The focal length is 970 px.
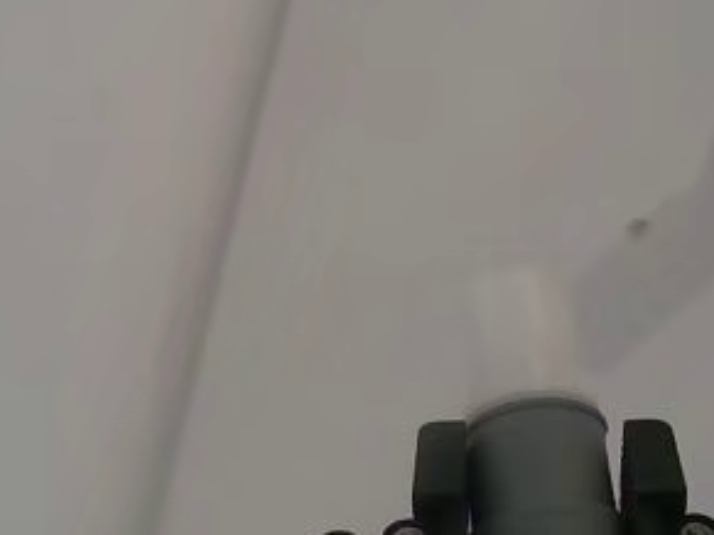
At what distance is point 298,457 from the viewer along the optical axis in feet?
1.009

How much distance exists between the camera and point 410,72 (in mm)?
349

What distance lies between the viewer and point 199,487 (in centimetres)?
32.4

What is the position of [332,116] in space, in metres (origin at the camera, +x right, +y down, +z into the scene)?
(-0.008, -0.054, 0.360)

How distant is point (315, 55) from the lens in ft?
1.247

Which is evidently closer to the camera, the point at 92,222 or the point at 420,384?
the point at 420,384

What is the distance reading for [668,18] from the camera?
300mm

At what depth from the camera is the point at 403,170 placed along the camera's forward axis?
0.331 m

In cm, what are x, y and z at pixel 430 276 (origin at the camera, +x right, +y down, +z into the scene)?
(2.3, 0.3, 30.6)

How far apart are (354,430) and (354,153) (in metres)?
0.101

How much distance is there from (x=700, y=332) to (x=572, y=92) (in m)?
0.097

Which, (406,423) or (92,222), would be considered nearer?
(406,423)

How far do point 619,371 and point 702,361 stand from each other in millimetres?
23

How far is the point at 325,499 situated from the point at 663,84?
0.163m

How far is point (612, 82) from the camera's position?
299mm

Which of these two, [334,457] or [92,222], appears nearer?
[334,457]

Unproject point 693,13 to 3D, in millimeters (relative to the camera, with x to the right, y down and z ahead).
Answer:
(105, -80, 296)

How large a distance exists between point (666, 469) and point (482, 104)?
19.5 centimetres

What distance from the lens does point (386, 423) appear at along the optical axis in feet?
0.962

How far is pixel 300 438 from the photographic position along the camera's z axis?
31.0cm

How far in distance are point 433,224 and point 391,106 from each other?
0.055 metres
